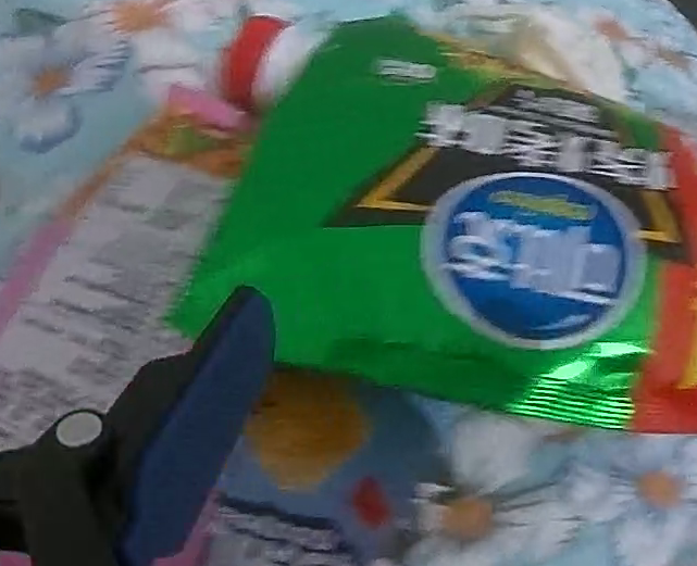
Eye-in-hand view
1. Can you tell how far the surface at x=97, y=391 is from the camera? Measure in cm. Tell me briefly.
The depth is 16 cm.
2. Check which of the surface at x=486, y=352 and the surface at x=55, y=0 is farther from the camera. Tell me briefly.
The farther one is the surface at x=55, y=0.
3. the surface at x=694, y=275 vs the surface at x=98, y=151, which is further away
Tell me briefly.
The more distant is the surface at x=98, y=151.
